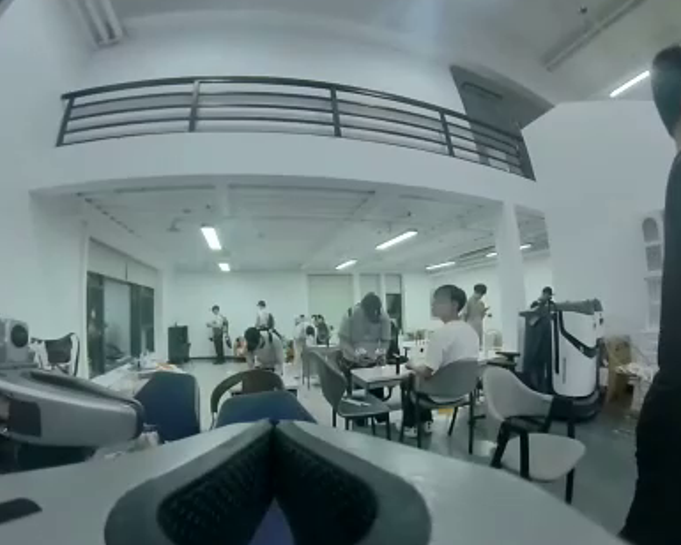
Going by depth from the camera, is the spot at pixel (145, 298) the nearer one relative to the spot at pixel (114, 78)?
no
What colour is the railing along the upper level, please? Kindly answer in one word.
Black
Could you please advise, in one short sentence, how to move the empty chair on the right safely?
Grip it firmly by the backrest or armrests and move it slowly, keeping its legs clear of people and furniture.
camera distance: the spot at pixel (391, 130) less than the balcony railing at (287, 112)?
no
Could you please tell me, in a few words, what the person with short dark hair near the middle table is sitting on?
On a grey chair
